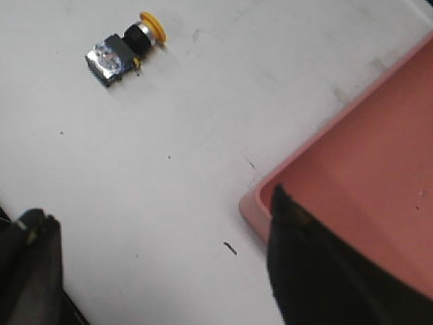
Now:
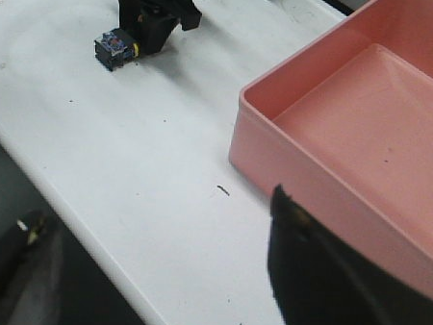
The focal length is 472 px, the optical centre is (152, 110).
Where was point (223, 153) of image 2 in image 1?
[234, 201]
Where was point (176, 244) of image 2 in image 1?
[176, 317]
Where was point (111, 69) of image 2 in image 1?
[107, 84]
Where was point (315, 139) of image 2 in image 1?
[340, 181]
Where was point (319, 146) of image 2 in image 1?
[345, 190]
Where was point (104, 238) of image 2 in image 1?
[101, 313]
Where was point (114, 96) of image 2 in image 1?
[111, 124]
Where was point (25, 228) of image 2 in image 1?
on the gripper
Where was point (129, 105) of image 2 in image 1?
[128, 136]
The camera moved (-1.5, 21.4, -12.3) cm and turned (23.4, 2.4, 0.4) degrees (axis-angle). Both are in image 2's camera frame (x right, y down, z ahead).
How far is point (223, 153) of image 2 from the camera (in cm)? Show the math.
Match in image 1: (234, 201)
Lens distortion: small
Corrected for the turn = (234, 201) rotated by (-23.4, -2.4, -0.4) degrees = (228, 430)
Parallax in y = 430 - 153 = 277 px
Pixels from centre = 430 - 110 = 320 px
Depth = (focal length × move down - pixels from centre × move ahead) / parallax = (472 × 21.4 - 320 × (-12.3)) / 277 = (10100.8 - (-3936)) / 277 = 14036.8 / 277 = 50.7 cm
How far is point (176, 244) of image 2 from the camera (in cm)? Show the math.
Match in image 1: (176, 317)
Lens distortion: small
Corrected for the turn = (176, 317) rotated by (-23.4, -2.4, -0.4) degrees = (164, 617)
Parallax in y = 617 - 244 = 373 px
Pixels from centre = 617 - 110 = 507 px
Depth = (focal length × move down - pixels from centre × move ahead) / parallax = (472 × 21.4 - 507 × (-12.3)) / 373 = (10100.8 - (-6236.1)) / 373 = 16336.9 / 373 = 43.8 cm
